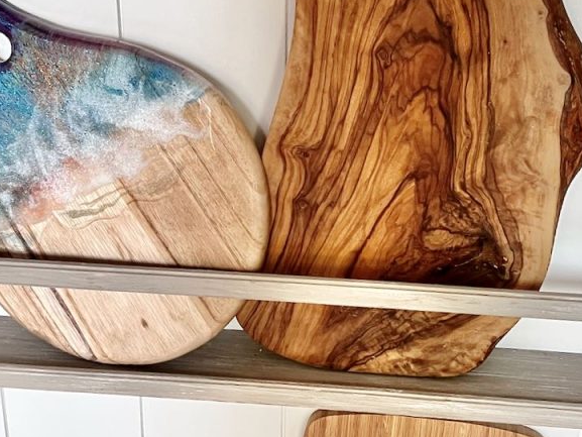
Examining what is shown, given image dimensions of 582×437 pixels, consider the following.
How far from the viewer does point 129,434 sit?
84cm

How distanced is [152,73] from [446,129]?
0.86ft

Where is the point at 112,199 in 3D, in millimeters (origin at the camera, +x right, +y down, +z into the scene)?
(-163, -18, 690)

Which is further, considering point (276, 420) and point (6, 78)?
point (276, 420)

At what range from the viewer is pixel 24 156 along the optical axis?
70 cm

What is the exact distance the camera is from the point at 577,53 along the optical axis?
0.60 meters

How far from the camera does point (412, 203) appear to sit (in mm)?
652

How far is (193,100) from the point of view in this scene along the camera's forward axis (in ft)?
2.18

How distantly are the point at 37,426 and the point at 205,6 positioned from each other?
51cm

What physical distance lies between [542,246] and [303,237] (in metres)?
0.21

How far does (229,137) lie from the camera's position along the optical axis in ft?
2.17

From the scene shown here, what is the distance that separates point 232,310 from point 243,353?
66mm

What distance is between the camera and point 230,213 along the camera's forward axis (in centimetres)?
67

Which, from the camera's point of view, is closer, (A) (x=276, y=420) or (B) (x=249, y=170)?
(B) (x=249, y=170)

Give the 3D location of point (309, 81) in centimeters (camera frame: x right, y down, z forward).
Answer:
(2, -12, 63)

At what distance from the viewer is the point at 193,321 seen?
0.69 meters

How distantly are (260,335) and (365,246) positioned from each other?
14 cm

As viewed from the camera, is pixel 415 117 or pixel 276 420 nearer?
pixel 415 117

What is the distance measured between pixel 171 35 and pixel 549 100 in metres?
0.33

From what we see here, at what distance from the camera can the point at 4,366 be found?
70cm

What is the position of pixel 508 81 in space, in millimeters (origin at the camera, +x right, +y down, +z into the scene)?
(180, -113, 607)
